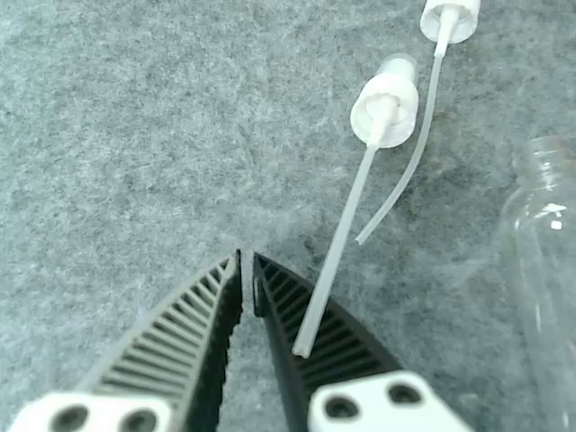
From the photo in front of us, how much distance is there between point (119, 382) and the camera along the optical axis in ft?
0.277

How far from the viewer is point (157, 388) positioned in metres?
0.084

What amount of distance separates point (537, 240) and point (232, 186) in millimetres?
112

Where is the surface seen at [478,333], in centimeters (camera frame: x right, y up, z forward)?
(6.5, -3.9, 13.9)

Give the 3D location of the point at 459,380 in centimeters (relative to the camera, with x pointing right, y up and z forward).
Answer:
(5.7, -5.3, 13.6)

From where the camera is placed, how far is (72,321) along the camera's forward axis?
14.2 cm

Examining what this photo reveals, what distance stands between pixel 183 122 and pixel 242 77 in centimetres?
3.0

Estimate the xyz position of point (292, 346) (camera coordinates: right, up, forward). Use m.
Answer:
(0.001, -0.029, 0.095)

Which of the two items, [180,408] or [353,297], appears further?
[353,297]

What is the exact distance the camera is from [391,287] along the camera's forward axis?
0.470ft

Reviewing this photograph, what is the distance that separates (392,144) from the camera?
0.151 m

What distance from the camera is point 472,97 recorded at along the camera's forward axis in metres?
0.162

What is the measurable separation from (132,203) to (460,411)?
13.5cm

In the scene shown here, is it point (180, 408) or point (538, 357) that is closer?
point (180, 408)

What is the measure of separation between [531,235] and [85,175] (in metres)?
0.166

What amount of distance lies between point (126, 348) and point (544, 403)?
131mm

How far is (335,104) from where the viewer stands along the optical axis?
161mm

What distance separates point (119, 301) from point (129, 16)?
119 mm

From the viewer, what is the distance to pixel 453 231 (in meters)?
0.148

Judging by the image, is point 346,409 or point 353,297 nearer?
point 346,409

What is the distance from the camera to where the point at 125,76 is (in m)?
0.165
